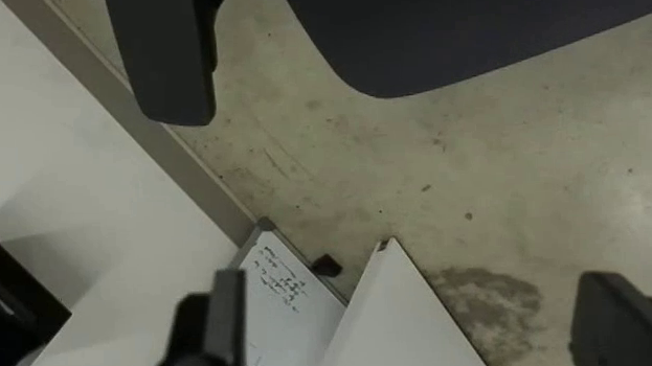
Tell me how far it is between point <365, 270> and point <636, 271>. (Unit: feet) 1.9
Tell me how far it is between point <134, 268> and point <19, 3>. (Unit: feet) 2.1
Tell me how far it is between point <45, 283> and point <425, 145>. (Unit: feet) 2.7
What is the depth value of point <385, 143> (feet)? 5.5
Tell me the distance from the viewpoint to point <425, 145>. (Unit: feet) 5.4
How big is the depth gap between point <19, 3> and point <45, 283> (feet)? 0.9
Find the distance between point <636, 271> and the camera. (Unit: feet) 5.5
